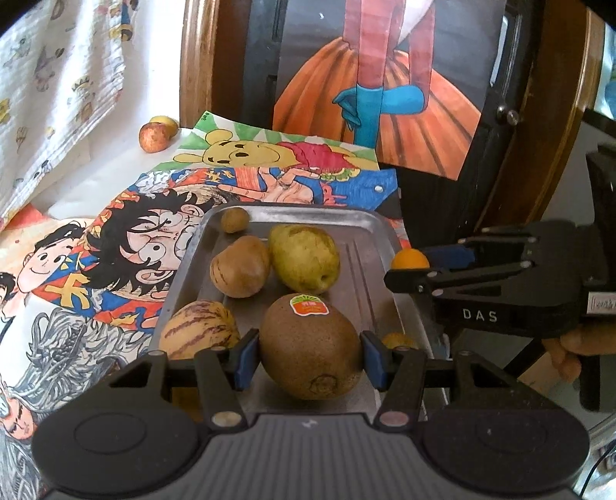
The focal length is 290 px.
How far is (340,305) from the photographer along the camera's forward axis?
0.230 meters

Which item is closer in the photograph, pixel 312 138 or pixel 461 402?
pixel 461 402

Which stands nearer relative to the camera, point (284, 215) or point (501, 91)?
point (284, 215)

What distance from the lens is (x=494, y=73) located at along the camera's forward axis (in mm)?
552

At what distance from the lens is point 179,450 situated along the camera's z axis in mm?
45

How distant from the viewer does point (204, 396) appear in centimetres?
6.8

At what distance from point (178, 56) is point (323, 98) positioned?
15.70 inches

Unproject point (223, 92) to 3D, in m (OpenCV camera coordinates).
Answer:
(-0.198, -0.402, 0.546)

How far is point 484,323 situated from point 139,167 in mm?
500

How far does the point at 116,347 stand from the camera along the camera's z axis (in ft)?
0.543

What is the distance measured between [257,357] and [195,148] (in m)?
0.466

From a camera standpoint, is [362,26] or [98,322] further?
[362,26]

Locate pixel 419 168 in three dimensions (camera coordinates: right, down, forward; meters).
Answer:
(0.333, -0.299, 0.787)

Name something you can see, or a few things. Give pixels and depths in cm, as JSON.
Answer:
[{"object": "tan round fruit", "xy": [241, 266], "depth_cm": 20.0}, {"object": "yellow fruit", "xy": [166, 122], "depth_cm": 46.5}, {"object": "green pear", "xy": [304, 259], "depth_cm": 20.5}, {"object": "metal tray", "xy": [362, 265], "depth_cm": 26.7}, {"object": "small brown fruit", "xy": [235, 219], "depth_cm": 28.0}, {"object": "striped pepino melon", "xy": [200, 330], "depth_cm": 14.2}]

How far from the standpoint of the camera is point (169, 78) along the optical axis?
0.454 meters

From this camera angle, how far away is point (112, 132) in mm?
390

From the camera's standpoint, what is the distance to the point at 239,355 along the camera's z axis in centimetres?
10.8

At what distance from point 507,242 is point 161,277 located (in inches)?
10.96
